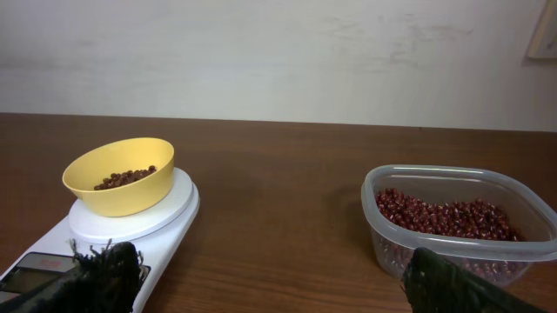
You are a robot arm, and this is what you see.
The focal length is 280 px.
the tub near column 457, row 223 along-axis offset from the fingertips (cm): 16.9
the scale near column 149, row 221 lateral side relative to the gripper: left
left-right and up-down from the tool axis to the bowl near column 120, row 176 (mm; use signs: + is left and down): [+204, +106]
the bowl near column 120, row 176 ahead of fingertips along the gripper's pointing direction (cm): 24.8
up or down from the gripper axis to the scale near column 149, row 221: down
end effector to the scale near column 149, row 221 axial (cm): 17.7
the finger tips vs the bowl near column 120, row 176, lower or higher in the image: lower
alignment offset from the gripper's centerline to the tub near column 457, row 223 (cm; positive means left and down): [-19.0, +11.7]
